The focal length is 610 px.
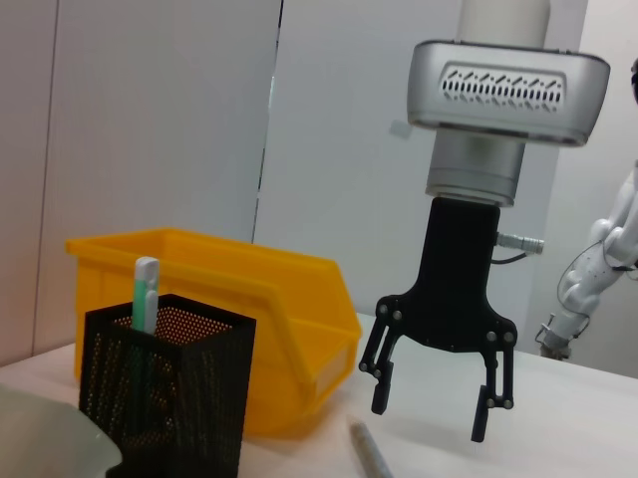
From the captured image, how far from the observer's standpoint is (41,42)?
49.9 cm

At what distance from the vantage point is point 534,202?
0.78 metres

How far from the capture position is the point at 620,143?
217.4cm

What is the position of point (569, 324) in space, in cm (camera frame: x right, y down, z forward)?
(78.7, 25.3, 187.2)

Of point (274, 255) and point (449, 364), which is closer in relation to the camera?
point (274, 255)

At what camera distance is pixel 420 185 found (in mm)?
819

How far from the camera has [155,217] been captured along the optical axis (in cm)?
67.7

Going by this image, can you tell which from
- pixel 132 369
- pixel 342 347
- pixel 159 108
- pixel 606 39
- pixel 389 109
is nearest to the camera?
pixel 132 369

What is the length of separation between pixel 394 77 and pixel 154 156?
13.65 inches

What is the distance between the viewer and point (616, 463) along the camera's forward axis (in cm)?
49.3

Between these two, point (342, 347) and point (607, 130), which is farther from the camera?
point (607, 130)

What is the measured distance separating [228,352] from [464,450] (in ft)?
0.76

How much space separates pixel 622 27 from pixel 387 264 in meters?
1.79

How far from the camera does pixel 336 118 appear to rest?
846 millimetres

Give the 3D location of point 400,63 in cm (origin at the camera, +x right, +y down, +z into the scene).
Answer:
(11.7, -23.8, 81.1)

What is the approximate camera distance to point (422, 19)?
0.80m

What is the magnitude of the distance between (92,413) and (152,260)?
0.09 m

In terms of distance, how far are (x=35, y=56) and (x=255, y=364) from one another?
307mm

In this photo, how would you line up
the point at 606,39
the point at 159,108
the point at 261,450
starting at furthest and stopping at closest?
1. the point at 606,39
2. the point at 159,108
3. the point at 261,450

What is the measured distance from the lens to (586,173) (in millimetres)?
2231

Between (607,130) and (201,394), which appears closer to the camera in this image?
(201,394)

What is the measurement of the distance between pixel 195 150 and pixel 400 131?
27.7 centimetres

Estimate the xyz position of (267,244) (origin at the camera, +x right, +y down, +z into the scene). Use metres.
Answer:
(-0.066, 0.004, 0.895)
